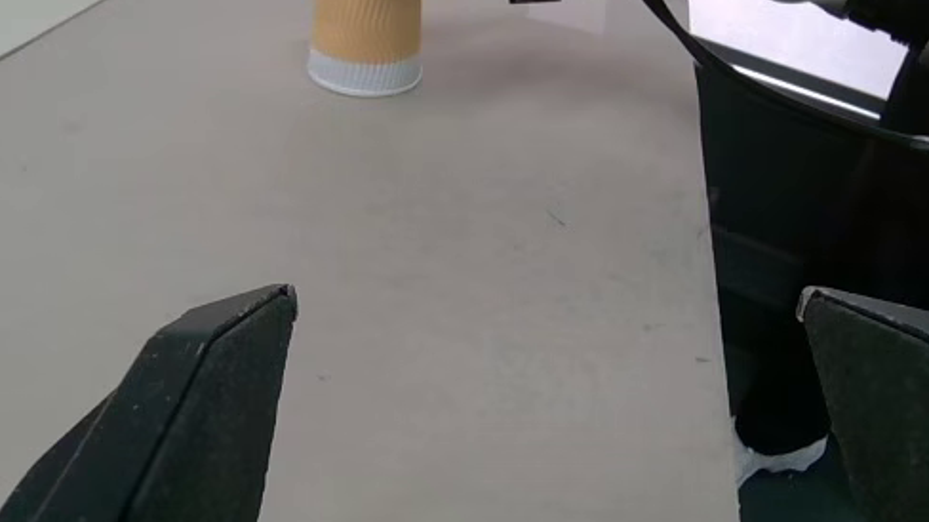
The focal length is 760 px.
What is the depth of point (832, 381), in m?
0.10
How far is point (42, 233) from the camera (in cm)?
30.1
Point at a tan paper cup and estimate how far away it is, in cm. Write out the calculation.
Position in the image: (366, 23)
Edge pixels: (316, 3), (419, 3)
Apparent size = 419 − 316 = 103 px
Real size ≈ 5.6 cm
Depth = focal length × real size ÷ apparent size = 760 × 5.6 ÷ 103 = 41.3 cm
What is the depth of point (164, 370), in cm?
7.3
